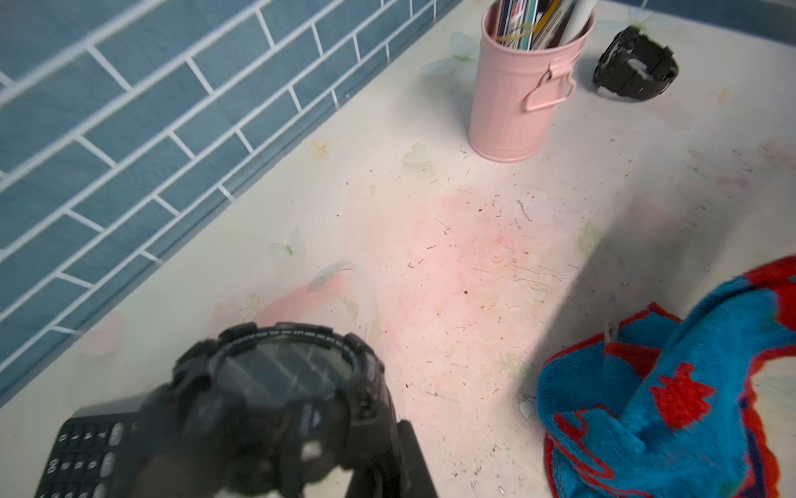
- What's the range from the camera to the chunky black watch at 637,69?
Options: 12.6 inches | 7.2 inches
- 12.6 inches
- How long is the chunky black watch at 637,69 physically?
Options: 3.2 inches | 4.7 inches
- 3.2 inches
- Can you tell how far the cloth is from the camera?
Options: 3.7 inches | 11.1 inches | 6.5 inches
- 6.5 inches
